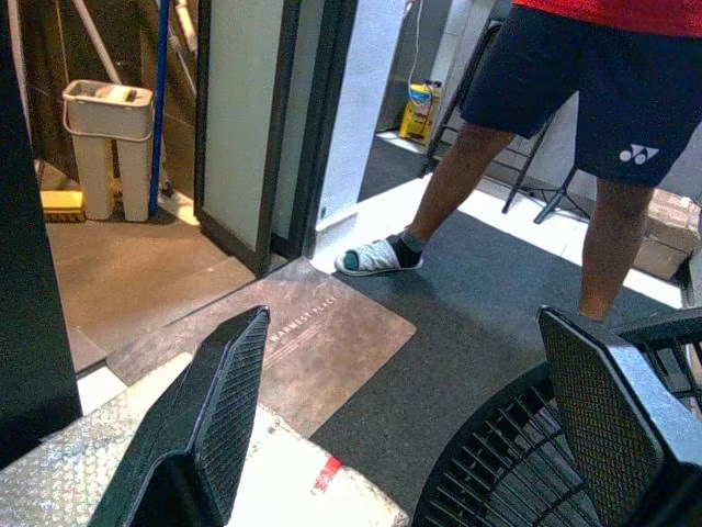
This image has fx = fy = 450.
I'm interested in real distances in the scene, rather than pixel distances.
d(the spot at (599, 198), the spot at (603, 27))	0.340 metres
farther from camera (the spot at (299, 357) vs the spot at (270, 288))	The spot at (270, 288)
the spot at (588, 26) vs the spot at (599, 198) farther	The spot at (599, 198)
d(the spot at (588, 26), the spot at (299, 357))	0.819 metres
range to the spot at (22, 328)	0.403 metres
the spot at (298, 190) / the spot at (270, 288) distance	0.248 metres
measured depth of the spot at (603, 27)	0.774 metres
